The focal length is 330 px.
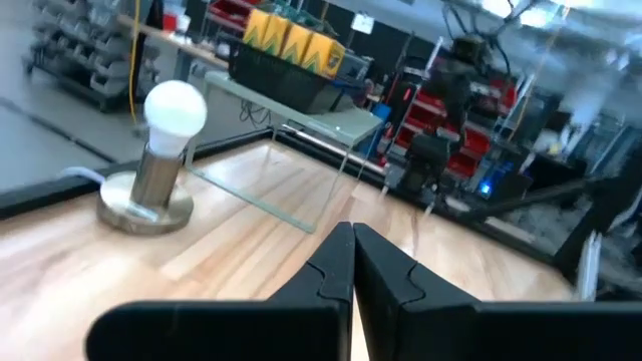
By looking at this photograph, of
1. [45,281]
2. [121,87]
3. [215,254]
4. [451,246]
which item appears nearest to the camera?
[45,281]

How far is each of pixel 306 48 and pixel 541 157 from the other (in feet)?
12.46

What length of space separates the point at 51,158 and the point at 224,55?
121.1 cm

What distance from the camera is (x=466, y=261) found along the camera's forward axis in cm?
57.6

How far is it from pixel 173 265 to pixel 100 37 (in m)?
2.89

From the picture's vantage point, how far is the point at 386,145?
386.1 cm

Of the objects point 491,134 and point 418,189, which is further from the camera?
point 491,134

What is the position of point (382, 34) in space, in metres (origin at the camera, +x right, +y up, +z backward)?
(0.706, 1.781, -3.871)

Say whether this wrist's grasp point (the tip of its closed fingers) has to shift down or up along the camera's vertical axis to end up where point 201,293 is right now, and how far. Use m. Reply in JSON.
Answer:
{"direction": "down", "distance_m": 0.083}

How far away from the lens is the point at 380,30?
152.30 inches

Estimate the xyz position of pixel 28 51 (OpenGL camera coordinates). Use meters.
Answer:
(-2.476, 1.106, -2.703)

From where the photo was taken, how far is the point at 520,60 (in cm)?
366.7

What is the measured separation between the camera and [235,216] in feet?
1.43

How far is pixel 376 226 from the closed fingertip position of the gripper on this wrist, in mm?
473

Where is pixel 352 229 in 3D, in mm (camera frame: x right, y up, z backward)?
(9, -14, -99)

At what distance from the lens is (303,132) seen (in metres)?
0.85

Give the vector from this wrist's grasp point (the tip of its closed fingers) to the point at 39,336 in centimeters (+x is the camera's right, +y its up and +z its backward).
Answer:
(-20.1, -8.4, -10.7)

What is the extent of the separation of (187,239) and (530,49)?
14.354 ft

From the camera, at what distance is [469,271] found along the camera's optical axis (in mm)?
548

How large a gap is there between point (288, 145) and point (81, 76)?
9.028 ft

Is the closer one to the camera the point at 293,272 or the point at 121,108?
the point at 293,272

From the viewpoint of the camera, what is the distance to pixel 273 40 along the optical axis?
41.9cm

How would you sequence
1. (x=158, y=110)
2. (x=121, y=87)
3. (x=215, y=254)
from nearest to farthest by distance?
(x=158, y=110) < (x=215, y=254) < (x=121, y=87)

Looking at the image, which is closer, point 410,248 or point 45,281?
point 45,281

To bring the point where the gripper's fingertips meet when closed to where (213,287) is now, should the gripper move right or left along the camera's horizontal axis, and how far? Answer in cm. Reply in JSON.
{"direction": "left", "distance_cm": 11.6}

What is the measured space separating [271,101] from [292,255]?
0.20 m

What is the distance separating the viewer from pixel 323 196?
60.4 cm
